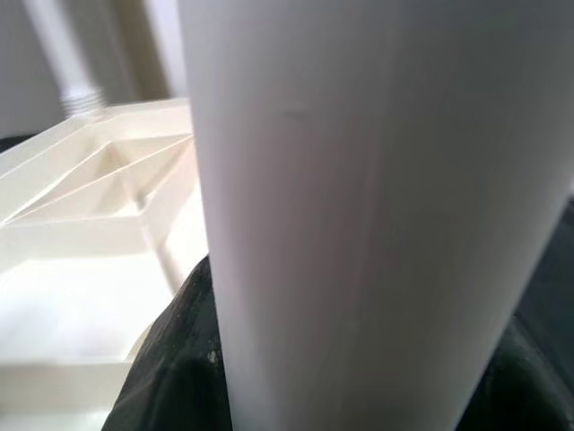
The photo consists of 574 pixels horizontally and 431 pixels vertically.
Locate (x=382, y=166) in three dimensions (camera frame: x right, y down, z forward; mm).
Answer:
(11, -5, 44)

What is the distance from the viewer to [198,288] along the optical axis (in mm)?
69

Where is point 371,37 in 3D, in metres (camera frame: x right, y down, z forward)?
(0.009, -0.019, 0.039)

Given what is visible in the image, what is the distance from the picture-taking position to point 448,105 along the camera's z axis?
41mm

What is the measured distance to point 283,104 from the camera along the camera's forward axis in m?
0.045

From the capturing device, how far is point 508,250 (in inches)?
2.03

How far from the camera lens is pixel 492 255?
0.166 feet

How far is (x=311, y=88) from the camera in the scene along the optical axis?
4.2cm

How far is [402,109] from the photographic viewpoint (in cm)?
4.1

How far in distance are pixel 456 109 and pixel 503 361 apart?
1.75 inches

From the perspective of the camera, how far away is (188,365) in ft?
0.185

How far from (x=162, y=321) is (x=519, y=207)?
0.061 m

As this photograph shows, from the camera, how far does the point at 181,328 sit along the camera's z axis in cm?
6.2

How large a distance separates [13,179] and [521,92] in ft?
1.105

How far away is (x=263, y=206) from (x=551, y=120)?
3.7cm

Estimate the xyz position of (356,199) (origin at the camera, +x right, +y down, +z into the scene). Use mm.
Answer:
(9, -1, 46)
